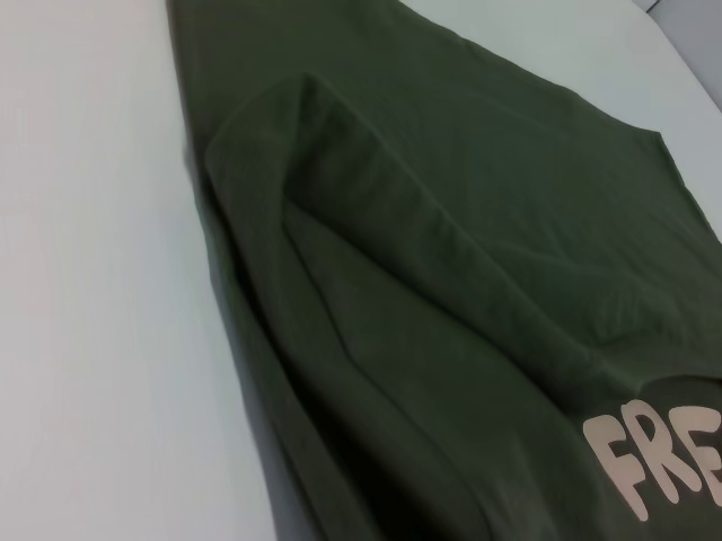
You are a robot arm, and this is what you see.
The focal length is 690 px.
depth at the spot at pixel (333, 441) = 22.3 cm.
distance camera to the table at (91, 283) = 20.5 cm.
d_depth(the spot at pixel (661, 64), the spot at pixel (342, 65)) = 56.2 cm.
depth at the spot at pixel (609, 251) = 45.1 cm.
